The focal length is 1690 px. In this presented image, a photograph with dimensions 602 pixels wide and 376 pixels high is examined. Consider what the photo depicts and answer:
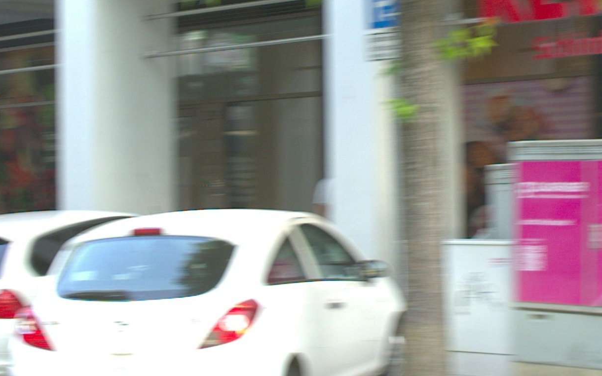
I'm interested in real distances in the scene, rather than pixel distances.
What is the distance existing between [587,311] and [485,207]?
21.2 feet

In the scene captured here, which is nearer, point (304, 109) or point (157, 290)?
point (157, 290)

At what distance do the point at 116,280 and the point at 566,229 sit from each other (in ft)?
10.8

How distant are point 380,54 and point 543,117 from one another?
4.04 m

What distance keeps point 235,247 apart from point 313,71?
14.9 meters

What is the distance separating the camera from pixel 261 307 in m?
9.62

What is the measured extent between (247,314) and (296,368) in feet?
1.48

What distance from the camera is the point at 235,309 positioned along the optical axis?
31.4 ft

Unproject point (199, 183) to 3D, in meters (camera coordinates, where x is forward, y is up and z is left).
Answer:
(21.66, 0.05, 1.30)

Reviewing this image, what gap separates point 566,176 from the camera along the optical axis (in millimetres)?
11966

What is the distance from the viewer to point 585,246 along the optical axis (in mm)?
11844

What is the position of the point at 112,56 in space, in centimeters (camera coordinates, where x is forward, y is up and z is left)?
(1715, 132, 191)

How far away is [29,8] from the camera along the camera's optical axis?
2128 cm

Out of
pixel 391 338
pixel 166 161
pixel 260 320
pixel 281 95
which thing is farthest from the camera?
pixel 281 95

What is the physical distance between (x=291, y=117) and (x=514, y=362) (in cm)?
1217

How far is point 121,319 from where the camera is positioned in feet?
31.7

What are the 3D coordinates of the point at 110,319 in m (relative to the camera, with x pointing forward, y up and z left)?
(9.67, -0.75, 1.09)

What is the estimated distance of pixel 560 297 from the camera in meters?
12.0

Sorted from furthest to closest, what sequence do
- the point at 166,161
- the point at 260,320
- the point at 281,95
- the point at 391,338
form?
the point at 281,95, the point at 166,161, the point at 391,338, the point at 260,320

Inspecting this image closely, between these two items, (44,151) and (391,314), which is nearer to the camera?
(391,314)

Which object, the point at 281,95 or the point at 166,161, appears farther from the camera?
the point at 281,95

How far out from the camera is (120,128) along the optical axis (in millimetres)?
17243

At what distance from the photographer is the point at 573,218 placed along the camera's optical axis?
11.9m
